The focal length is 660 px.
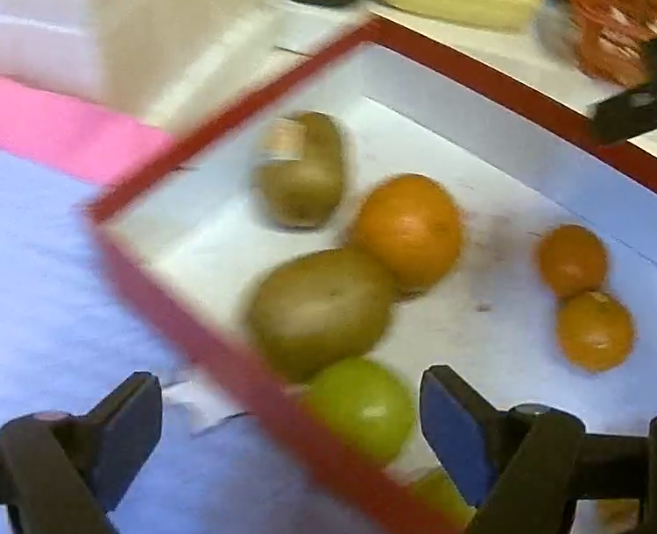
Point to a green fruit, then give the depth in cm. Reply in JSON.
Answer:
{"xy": [361, 404], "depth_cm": 24.9}

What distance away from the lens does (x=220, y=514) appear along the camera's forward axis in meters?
0.26

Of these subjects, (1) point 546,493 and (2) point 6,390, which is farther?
(2) point 6,390

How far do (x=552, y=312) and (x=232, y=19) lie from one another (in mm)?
320

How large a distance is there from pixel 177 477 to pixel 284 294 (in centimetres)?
9.6

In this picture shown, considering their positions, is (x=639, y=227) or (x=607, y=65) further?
(x=607, y=65)

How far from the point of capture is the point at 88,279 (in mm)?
326

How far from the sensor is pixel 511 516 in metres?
0.07

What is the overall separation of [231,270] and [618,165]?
0.679 feet

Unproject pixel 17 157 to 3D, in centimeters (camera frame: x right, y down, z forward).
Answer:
(-18.9, -6.5, 36.0)

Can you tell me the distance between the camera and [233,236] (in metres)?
0.33

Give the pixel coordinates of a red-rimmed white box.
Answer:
[200,312]

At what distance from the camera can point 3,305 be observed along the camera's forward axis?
32.1 cm

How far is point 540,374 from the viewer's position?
0.971ft

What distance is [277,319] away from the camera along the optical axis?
0.876ft

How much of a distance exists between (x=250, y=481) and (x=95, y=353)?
0.10 metres

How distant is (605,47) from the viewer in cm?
44.9

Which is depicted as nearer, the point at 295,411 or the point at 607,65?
the point at 295,411

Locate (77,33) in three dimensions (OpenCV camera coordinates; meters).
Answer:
(-0.135, -0.124, 0.316)
